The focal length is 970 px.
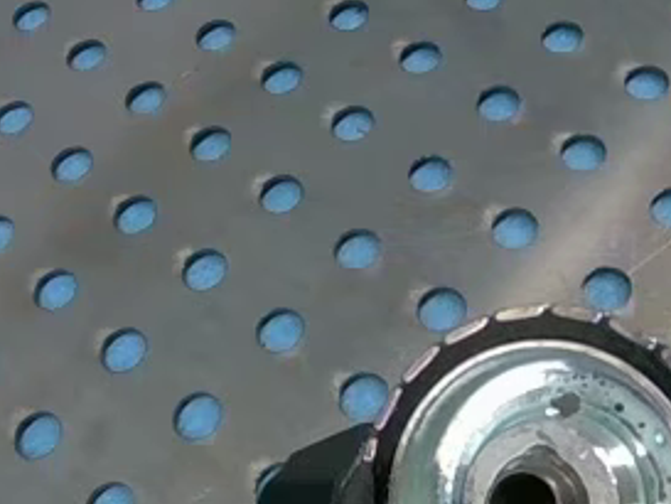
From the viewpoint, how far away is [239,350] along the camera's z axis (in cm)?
13.3

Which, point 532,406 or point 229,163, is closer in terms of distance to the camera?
point 532,406

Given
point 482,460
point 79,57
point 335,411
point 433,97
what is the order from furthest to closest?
1. point 79,57
2. point 433,97
3. point 335,411
4. point 482,460

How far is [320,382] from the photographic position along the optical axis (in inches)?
5.03

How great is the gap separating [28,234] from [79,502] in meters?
0.04

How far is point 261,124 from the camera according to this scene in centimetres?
15.3

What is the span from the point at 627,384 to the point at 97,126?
98 millimetres

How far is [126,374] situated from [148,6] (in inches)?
2.78

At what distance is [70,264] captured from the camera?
148 millimetres

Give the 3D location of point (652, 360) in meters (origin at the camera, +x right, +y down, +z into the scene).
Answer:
(0.034, 0.011, 0.099)

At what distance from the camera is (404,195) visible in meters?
0.14

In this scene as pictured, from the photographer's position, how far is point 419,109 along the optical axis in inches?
5.81

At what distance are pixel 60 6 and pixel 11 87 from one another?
0.060 ft

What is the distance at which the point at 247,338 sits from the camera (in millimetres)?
134

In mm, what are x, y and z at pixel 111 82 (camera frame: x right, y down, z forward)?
(-35, -27, 166)

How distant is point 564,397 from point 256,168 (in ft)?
0.22

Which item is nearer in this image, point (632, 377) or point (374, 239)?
point (632, 377)

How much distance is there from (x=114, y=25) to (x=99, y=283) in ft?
0.17

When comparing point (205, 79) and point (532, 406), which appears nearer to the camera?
point (532, 406)

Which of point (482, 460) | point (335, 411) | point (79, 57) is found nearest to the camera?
point (482, 460)

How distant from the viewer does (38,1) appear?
0.18m

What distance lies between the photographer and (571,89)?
0.14m

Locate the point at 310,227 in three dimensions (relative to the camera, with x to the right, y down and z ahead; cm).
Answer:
(-0.3, -0.3, 14.1)
